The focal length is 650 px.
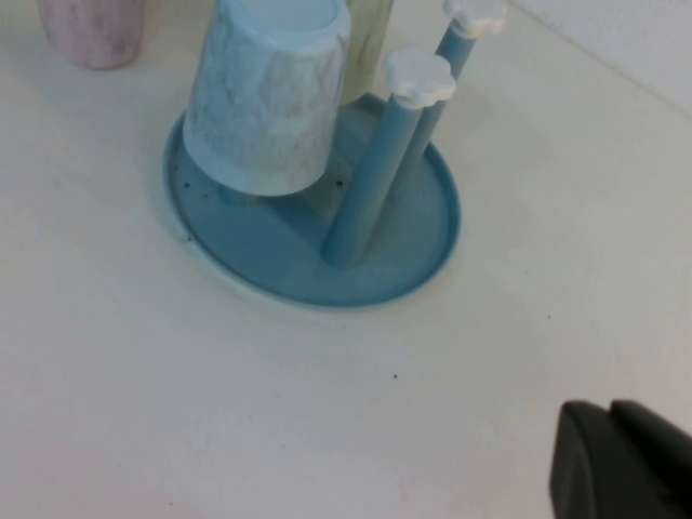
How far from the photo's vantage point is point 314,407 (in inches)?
13.39

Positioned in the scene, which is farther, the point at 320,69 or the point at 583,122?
the point at 583,122

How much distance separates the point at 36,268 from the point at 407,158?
216mm

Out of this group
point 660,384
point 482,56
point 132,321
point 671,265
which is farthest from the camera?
point 482,56

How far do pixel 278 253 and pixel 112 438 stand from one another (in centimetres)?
13.7

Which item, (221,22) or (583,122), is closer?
(221,22)

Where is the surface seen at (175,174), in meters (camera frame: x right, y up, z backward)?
(-0.100, 0.059, -0.392)

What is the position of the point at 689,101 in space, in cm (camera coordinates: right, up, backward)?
(30.9, 15.4, -59.1)

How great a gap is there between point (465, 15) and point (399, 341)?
17.6 centimetres

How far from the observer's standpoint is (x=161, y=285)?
0.353 metres

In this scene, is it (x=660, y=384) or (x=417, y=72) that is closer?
(x=417, y=72)

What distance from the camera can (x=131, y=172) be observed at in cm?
38.8

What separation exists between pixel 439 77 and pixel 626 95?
1.227 feet

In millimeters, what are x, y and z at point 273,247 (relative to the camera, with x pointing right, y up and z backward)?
(-42, 16, -385)

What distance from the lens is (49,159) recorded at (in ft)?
1.239

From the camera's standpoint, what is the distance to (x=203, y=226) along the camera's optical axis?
379mm

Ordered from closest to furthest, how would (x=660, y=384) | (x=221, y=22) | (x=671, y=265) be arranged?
(x=221, y=22), (x=660, y=384), (x=671, y=265)

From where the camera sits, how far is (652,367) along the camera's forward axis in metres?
0.421

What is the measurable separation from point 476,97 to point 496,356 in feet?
0.761

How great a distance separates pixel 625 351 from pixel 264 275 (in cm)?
23.5

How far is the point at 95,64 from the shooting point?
42.1 cm

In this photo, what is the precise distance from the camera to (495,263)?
0.432 m

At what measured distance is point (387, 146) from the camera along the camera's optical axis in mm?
311
